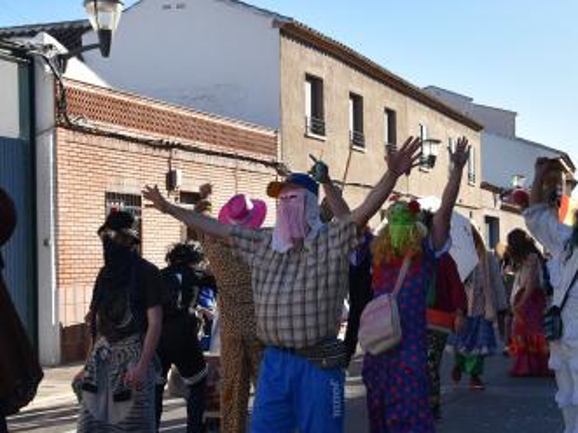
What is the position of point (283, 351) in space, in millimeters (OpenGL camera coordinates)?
(-24, -615, -4950)

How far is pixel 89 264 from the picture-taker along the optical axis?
16.3m

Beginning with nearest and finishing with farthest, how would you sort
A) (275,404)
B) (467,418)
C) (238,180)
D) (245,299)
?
(275,404) < (245,299) < (467,418) < (238,180)

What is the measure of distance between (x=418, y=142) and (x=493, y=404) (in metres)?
5.90

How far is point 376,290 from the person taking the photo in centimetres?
655

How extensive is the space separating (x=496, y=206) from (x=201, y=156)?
24688 millimetres

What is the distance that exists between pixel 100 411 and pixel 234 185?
1487cm

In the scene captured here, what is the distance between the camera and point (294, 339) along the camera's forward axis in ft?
15.9

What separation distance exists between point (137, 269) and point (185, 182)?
42.8 feet

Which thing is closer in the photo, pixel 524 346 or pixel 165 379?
pixel 165 379

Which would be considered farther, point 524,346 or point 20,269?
point 20,269

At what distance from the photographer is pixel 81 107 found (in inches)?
642

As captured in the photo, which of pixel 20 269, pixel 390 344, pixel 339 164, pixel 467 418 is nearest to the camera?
pixel 390 344

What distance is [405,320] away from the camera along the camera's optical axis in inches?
253

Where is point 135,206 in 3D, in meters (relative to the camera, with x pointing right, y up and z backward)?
(-2.48, 0.15, -17.67)

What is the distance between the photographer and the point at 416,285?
641 cm

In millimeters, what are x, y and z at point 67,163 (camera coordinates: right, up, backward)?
(-3217, 772, -15881)

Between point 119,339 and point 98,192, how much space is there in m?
10.8

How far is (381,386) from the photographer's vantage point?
21.6 feet

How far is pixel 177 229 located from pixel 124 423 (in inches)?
512

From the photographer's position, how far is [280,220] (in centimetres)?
499

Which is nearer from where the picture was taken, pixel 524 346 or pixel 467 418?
pixel 467 418

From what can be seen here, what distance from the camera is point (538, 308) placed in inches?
501
